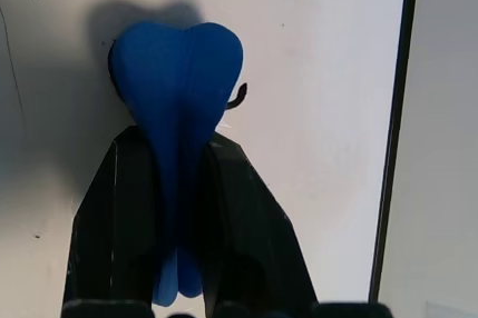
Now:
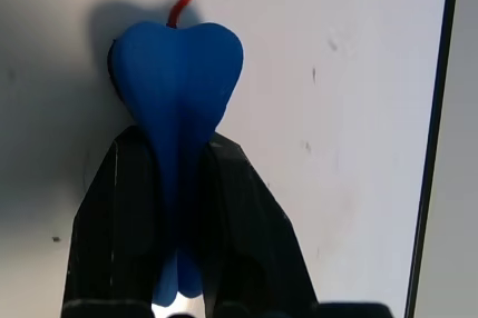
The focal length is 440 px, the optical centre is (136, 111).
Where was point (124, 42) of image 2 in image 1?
on the gripper
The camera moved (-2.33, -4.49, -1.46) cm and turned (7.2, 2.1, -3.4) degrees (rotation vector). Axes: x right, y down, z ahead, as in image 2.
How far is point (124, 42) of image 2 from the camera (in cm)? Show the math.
Match in image 1: it moves with the camera, so can't triangulate
Depth by eye ~ 10.6 cm
